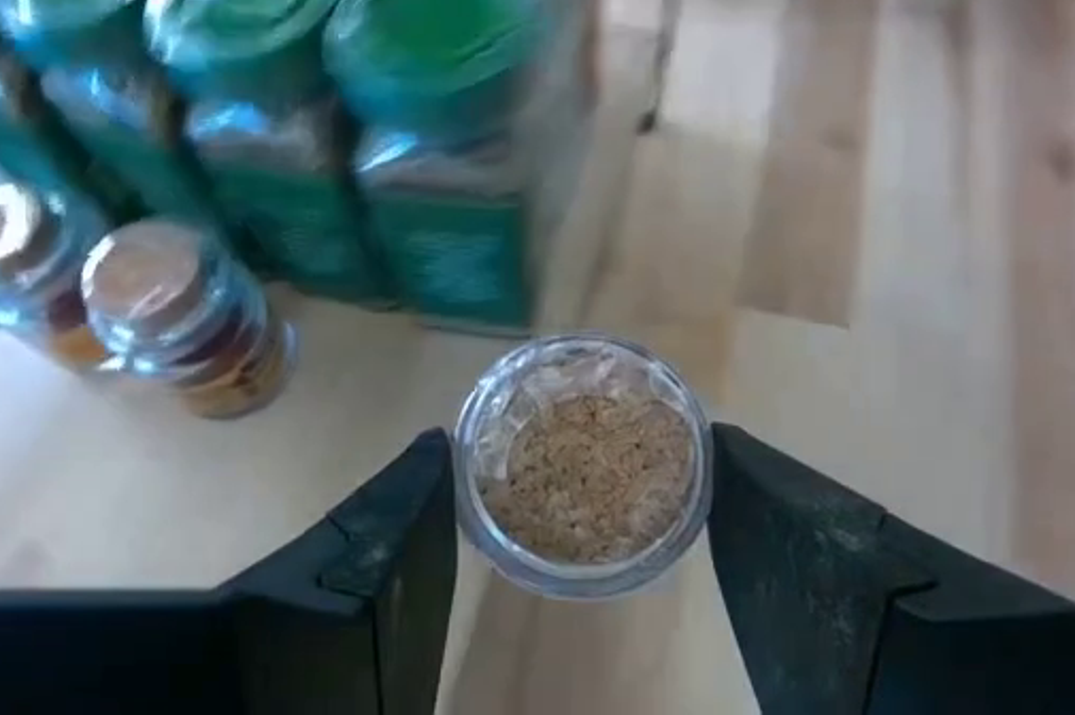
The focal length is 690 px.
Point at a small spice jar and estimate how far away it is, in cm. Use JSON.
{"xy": [194, 333], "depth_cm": 17.6}
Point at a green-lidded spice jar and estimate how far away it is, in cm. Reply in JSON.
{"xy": [237, 11], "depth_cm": 14.2}
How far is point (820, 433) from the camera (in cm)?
24.9
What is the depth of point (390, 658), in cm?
6.6
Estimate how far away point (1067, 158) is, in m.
0.296
